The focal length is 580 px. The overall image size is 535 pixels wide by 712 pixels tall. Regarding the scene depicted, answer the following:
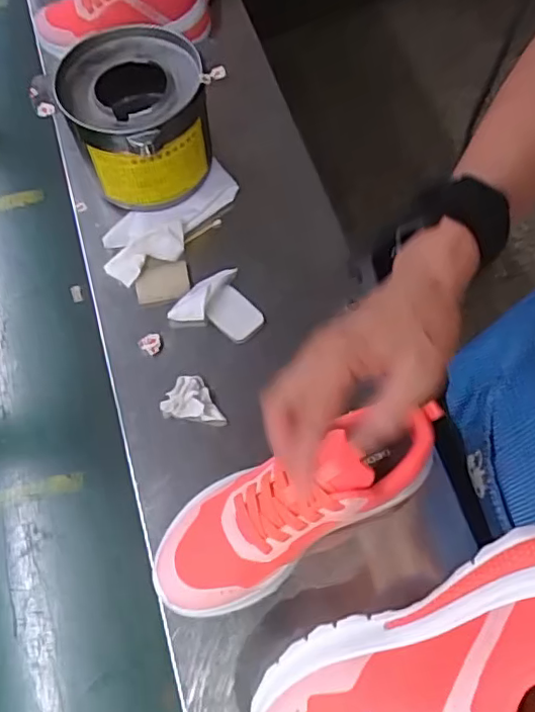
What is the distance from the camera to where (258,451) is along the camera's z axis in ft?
1.765

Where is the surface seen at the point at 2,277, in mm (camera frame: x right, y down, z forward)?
(-288, -84, 627)

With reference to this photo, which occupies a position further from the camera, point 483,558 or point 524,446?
point 524,446

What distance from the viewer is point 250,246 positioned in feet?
2.000

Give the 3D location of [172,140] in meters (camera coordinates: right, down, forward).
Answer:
(-0.090, -0.202, 0.560)

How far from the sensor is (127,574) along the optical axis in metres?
0.499

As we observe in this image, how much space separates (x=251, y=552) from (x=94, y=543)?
6.76 inches

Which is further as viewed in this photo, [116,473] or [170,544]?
[116,473]

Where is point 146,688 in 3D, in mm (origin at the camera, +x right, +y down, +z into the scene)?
(-100, 274, 459)

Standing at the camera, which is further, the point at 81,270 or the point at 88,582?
the point at 81,270

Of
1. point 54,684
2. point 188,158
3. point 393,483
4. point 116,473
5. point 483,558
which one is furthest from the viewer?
point 188,158

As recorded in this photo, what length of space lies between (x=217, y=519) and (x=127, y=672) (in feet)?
0.529

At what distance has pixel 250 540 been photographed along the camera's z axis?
424mm

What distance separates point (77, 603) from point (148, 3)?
65.1cm

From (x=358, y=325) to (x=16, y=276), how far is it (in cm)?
46.0

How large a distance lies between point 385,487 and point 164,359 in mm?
254

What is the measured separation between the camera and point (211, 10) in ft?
2.545

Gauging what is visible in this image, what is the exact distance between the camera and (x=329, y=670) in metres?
0.350

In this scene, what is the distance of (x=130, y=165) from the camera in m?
0.566

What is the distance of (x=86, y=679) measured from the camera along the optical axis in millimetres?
463

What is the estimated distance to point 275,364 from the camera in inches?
21.90

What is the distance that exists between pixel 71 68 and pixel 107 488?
1.340ft

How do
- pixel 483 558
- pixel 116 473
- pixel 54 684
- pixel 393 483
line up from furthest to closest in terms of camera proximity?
pixel 116 473 → pixel 54 684 → pixel 393 483 → pixel 483 558
